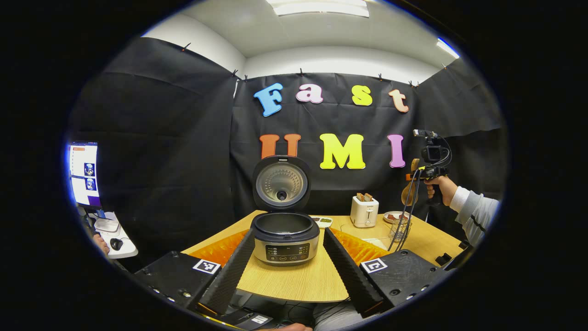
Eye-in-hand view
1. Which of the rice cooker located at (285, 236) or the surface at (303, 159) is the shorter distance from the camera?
The rice cooker located at (285, 236)
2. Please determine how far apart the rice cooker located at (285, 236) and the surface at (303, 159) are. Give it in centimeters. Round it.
76 cm
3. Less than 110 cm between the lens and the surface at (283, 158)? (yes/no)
Yes
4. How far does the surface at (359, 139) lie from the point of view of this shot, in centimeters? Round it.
102 cm
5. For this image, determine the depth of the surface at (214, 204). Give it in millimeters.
933 mm
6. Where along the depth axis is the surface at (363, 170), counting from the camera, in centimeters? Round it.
100 cm
